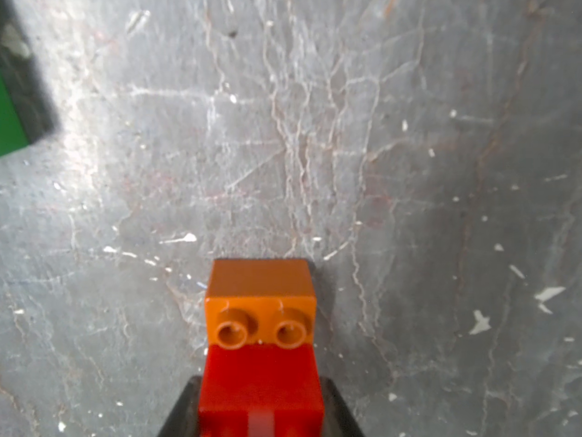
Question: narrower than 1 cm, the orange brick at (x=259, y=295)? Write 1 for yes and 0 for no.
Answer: 0

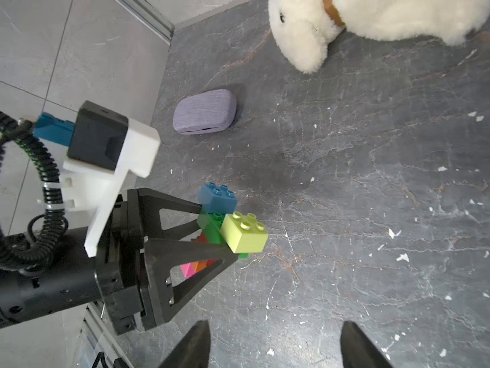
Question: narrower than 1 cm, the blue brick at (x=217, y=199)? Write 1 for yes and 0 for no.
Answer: 0

